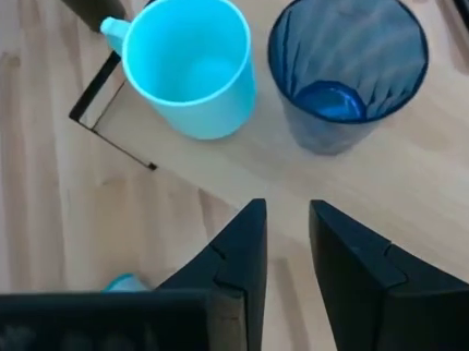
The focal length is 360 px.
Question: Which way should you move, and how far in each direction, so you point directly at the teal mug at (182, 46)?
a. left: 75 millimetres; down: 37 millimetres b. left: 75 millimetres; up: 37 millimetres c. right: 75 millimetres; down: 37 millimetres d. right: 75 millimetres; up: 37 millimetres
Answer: b.

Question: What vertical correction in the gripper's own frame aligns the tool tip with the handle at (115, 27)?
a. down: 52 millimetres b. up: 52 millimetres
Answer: b.

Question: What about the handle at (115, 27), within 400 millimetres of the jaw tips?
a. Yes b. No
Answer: a.

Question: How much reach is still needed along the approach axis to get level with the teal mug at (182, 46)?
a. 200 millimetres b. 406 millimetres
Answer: a.

